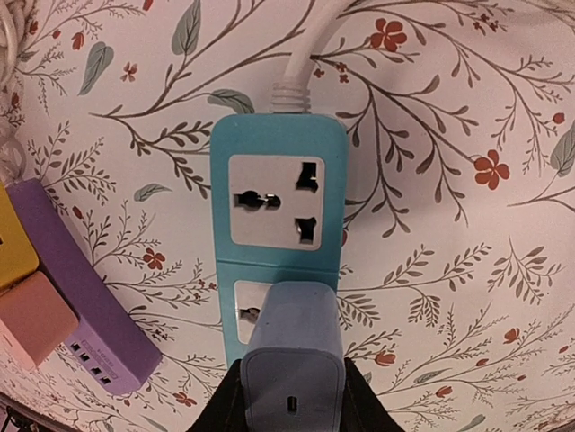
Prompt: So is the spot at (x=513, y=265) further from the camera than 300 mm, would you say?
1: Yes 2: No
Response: 2

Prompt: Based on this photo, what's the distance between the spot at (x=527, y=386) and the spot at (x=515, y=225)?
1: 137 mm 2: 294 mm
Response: 1

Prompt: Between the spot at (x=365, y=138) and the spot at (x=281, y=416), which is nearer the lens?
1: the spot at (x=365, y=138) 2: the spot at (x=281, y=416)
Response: 2

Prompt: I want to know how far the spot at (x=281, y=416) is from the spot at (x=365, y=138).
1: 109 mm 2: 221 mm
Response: 1

